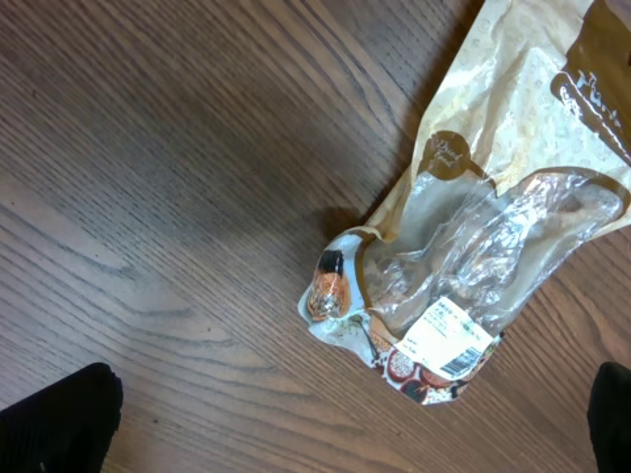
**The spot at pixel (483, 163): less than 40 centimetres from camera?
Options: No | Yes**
Yes

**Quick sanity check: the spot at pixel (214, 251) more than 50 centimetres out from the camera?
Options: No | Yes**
No

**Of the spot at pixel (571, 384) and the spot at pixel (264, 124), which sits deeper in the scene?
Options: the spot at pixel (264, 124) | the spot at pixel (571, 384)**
the spot at pixel (264, 124)

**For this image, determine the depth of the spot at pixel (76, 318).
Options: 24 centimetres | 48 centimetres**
24 centimetres

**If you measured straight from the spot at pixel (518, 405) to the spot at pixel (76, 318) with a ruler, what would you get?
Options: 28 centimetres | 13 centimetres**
28 centimetres

